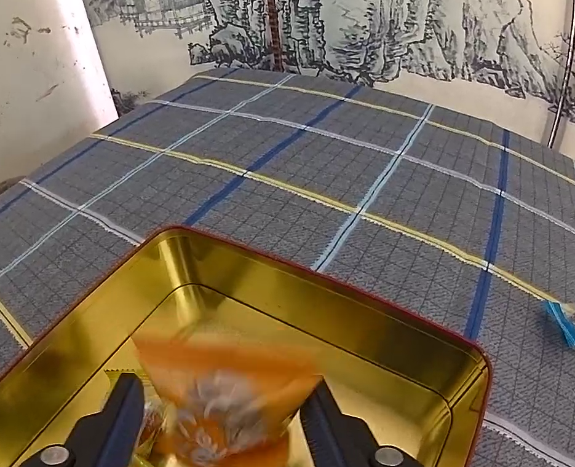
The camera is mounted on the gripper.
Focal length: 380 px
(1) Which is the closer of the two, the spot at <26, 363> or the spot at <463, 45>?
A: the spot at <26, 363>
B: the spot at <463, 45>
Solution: A
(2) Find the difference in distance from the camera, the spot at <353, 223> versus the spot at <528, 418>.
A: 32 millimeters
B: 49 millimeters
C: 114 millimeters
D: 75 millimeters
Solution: C
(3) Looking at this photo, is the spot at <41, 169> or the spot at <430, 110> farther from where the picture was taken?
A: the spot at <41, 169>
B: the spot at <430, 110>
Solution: B
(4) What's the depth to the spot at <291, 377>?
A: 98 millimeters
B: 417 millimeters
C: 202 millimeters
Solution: A
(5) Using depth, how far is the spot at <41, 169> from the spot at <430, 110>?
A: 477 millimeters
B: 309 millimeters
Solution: A
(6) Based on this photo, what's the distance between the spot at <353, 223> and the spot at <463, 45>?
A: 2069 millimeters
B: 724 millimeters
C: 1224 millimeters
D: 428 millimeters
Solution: D
